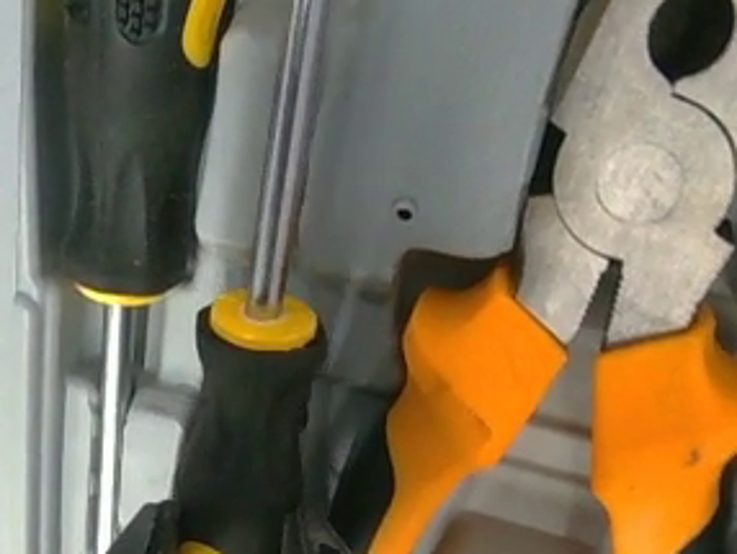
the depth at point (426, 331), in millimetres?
~134 millimetres
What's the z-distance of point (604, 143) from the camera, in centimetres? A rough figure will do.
~12 centimetres
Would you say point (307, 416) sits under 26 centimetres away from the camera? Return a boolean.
true
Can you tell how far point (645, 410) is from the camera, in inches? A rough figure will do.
~5 inches
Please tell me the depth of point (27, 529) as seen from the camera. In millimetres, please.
~159 millimetres
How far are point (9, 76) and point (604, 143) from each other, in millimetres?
~76 millimetres
